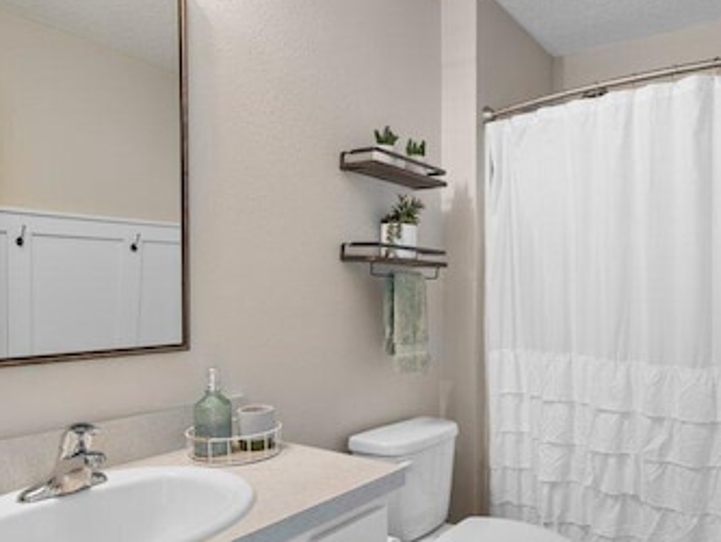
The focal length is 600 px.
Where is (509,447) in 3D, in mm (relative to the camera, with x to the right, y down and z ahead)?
(591, 697, 2262)

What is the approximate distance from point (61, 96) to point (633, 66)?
7.84ft

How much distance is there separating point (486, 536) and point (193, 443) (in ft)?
3.23

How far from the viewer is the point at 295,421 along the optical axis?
189cm

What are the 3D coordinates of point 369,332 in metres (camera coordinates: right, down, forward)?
(0.04, 0.22, 2.15)

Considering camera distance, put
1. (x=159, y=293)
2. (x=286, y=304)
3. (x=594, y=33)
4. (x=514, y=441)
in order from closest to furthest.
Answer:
(x=159, y=293), (x=286, y=304), (x=514, y=441), (x=594, y=33)

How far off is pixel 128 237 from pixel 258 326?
43 cm

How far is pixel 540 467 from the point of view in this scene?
2.15 metres

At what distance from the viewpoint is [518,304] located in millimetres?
2267

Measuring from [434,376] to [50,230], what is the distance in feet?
4.81

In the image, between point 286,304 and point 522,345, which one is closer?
point 286,304

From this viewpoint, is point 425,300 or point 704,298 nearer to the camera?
point 704,298

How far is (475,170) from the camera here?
2442mm

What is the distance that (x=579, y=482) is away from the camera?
6.80ft

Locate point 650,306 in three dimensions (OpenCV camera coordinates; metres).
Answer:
(0.99, 0.12, 1.91)

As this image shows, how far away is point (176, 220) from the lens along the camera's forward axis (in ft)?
5.31

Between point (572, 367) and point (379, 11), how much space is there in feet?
4.82

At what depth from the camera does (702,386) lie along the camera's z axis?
1770 mm

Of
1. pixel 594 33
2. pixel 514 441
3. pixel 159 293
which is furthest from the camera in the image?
pixel 594 33

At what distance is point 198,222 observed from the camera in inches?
66.2

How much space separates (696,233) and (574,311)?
50 centimetres

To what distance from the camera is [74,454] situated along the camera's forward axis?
4.24ft

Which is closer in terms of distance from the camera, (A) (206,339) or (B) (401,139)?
(A) (206,339)
